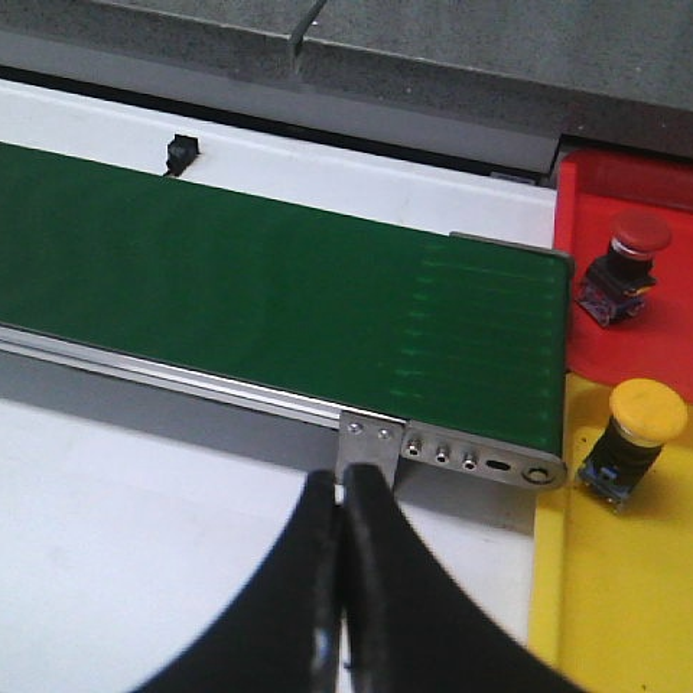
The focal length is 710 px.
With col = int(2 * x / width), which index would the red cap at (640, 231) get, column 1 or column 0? column 1
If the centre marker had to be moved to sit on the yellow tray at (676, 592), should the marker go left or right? right
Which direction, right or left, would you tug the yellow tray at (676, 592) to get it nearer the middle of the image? left
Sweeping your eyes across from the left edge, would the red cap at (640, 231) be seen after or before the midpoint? after
